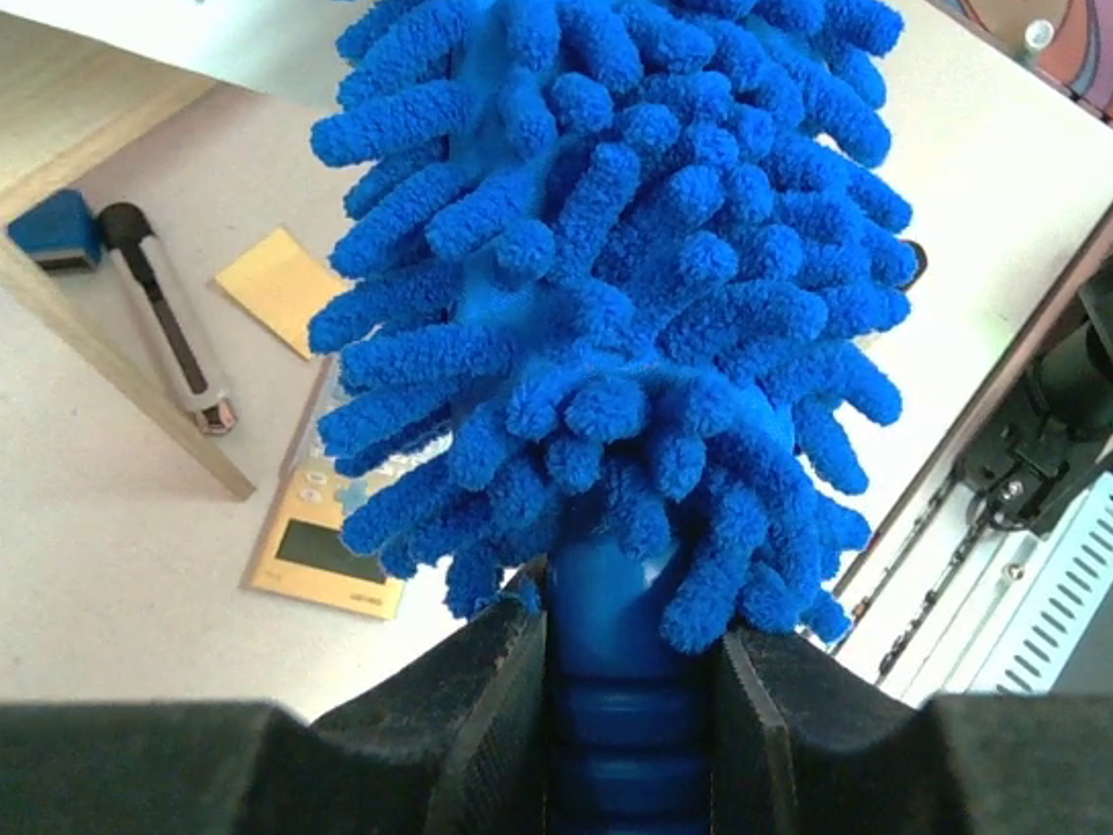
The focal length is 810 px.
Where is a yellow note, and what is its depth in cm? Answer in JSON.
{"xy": [276, 278], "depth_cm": 48.4}
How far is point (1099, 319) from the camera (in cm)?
42.9
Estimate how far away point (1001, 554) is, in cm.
48.9
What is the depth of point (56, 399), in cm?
44.9
